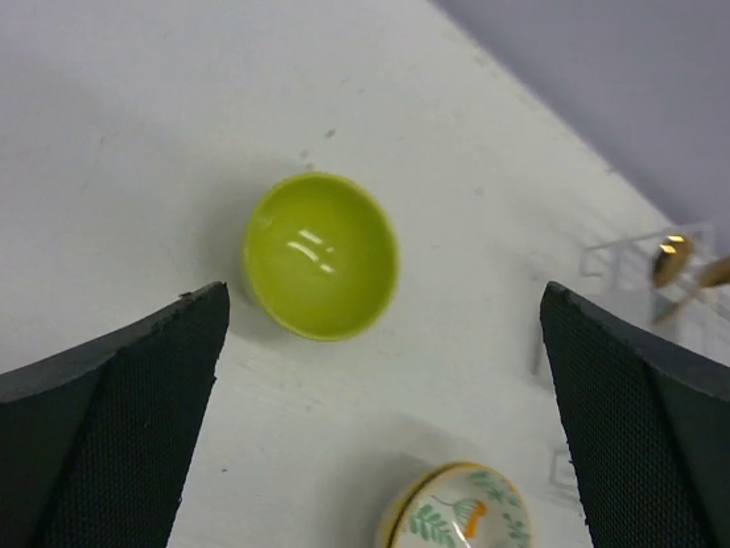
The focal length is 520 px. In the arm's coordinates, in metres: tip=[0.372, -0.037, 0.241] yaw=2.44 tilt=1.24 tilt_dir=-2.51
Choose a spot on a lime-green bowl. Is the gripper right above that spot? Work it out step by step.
Lime-green bowl: at (321, 254)
Spot straight below the gripper: (188, 368)
Error right in the picture ~ 0.076 m
Error up in the picture ~ 0.081 m
Picture right, in the arm's axes = (cos(yaw), sin(yaw)) = (cos(2.44), sin(2.44)) = (-0.764, 0.645)
Picture up, in the arm's axes = (-sin(yaw), cos(yaw)) = (-0.645, -0.764)
Move = error right * picture right + error up * picture up = 0.076 * (-0.764, 0.645) + 0.081 * (-0.645, -0.764) = (-0.110, -0.013) m
Target = tip + move = (0.372, -0.037) + (-0.110, -0.013) = (0.262, -0.050) m
Length of the move = sqrt((-0.110)**2 + (-0.013)**2) = 0.111 m
Lined up (within 0.02 m)? 0.111 >= 0.02, so no
